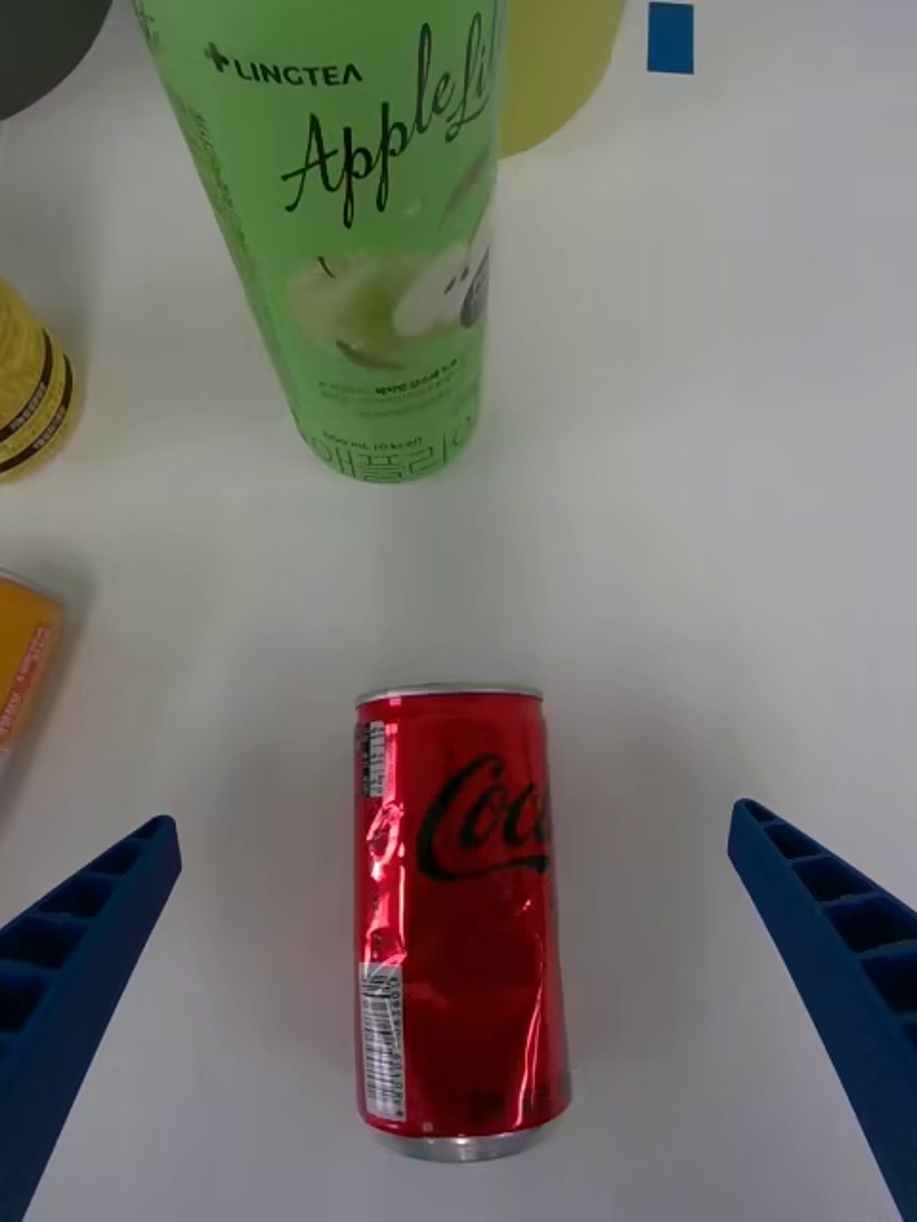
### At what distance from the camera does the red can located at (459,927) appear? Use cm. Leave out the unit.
16.9

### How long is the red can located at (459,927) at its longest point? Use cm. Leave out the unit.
10.1

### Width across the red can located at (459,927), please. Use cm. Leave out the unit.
4.9

